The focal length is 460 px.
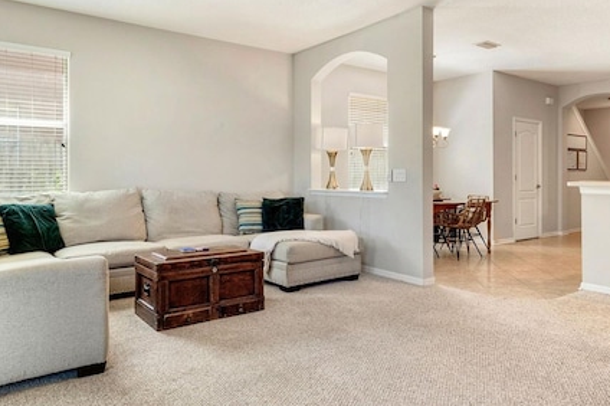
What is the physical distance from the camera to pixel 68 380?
2.47 metres

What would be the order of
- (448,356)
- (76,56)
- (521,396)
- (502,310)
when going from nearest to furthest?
(521,396) < (448,356) < (502,310) < (76,56)

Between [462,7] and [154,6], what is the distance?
9.90 feet

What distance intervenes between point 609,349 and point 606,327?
512mm

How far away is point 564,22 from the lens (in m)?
4.98

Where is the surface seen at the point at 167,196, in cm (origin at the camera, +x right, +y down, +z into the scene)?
(-148, -8, 494)

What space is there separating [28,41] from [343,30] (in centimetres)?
327

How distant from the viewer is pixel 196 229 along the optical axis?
16.3ft

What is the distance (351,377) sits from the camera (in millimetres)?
2565

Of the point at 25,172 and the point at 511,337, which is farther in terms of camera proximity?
the point at 25,172

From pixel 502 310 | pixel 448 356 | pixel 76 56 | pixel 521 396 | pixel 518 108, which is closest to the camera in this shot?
pixel 521 396

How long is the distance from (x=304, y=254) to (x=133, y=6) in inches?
115

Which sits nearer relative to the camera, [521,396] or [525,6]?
[521,396]

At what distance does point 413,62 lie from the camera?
4.60m

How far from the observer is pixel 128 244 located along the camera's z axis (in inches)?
167

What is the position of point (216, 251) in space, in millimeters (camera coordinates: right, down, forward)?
(-713, 379, 3718)

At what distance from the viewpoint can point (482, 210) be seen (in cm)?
648

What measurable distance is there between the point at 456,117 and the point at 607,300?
14.1ft

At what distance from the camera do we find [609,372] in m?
2.70

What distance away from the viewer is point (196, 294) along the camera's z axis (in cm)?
344

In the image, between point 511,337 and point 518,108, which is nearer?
point 511,337

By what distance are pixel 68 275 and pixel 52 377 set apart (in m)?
0.58

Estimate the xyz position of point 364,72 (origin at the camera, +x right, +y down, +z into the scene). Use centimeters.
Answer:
(89, -196, 690)
